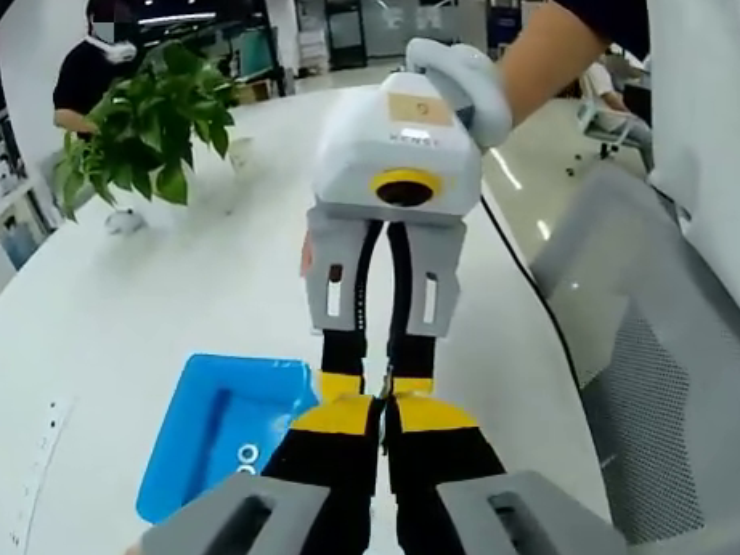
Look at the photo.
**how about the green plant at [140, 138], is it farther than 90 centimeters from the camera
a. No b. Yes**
a

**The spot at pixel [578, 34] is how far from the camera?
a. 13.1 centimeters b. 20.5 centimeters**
b

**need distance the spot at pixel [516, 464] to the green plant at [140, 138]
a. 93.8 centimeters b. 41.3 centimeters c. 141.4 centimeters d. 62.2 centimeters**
d

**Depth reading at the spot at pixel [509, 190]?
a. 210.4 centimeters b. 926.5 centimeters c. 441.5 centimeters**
a

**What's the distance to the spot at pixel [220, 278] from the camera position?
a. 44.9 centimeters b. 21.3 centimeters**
a

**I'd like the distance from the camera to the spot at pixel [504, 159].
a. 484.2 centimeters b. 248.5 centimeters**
b

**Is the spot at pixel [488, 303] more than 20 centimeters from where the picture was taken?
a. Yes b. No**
a

